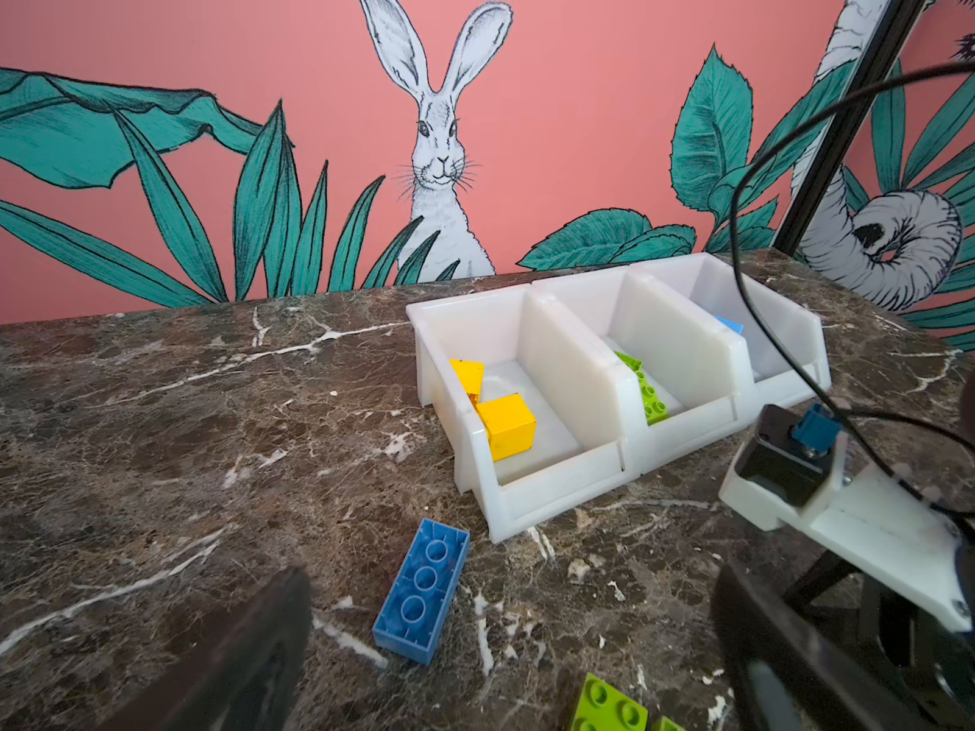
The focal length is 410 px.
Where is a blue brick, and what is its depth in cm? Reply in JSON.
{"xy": [406, 630], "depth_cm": 22.0}
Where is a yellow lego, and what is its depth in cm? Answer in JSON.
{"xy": [508, 420], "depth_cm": 31.7}
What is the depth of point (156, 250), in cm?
43.7
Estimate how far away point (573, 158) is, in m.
0.557
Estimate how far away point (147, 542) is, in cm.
25.7
